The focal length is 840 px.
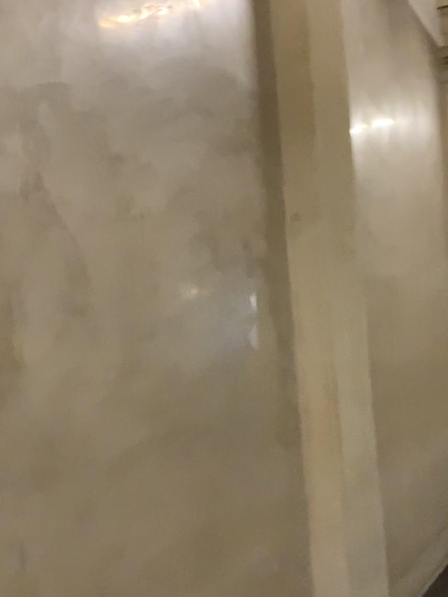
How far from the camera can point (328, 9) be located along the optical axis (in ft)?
12.5

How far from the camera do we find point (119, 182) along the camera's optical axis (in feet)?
8.30

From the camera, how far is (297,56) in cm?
373

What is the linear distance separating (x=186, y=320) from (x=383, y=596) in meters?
1.80

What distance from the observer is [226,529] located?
9.69ft

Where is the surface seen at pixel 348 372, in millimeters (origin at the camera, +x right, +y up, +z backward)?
(557, -330, -3749)

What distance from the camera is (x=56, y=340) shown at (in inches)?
86.5

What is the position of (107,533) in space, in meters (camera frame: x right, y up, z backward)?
(-0.31, -0.64, -2.32)

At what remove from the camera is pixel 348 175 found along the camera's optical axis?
13.1ft

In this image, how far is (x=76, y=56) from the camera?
2.39 meters

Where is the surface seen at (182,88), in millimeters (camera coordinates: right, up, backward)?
(-143, 733, -2948)

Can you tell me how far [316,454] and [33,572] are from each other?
1.82 meters

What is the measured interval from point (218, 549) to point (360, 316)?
1.41m

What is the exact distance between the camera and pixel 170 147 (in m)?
2.83

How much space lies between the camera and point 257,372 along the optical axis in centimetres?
333
